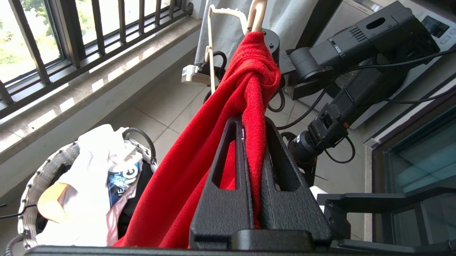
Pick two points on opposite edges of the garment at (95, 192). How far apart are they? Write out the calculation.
True span ≈ 19.2 cm
Edges: (59, 178), (124, 204)
Span in the image = √((124 − 59)² + (204 − 178)²) = 70 px
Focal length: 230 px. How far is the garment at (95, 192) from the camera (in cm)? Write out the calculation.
Distance from the camera = focal length × true span ÷ span in the image = 230 × 19.2 ÷ 70 = 63.1 cm
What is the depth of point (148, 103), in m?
1.310
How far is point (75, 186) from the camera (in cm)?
65.7
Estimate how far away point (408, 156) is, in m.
1.483
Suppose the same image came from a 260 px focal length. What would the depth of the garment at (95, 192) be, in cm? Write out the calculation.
Distance from the camera = focal length × true span ÷ span in the image = 260 × 19.2 ÷ 70 = 71.3 cm
